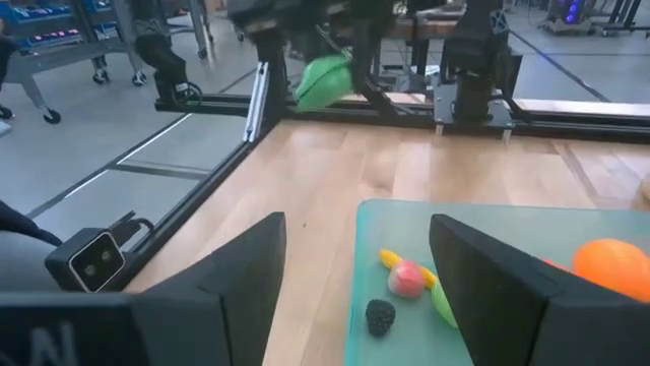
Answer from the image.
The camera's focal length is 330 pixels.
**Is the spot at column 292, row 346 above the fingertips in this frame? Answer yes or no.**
No.

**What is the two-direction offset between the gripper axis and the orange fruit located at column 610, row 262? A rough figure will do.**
0.21 m to the right, 0.09 m down.

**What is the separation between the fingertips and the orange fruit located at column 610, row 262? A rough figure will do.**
0.26 m.

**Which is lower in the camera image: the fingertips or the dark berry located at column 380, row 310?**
The dark berry located at column 380, row 310.

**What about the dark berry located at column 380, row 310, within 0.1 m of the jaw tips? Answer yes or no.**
No.

